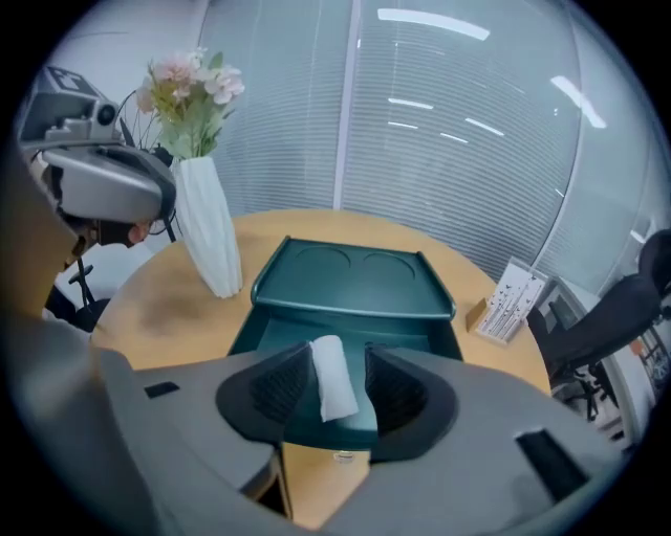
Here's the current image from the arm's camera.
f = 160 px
The spot at x=325, y=159 and the roll at x=331, y=380 differ in depth, and the closer of them is the roll at x=331, y=380.
The spot at x=402, y=238 and the box at x=266, y=332 differ in depth, and the closer of them is the box at x=266, y=332.
The spot at x=340, y=382 and the spot at x=388, y=186 differ in depth, and the closer of them is the spot at x=340, y=382.
The spot at x=466, y=270 and the spot at x=345, y=335 differ in depth, and the closer of them is the spot at x=345, y=335.
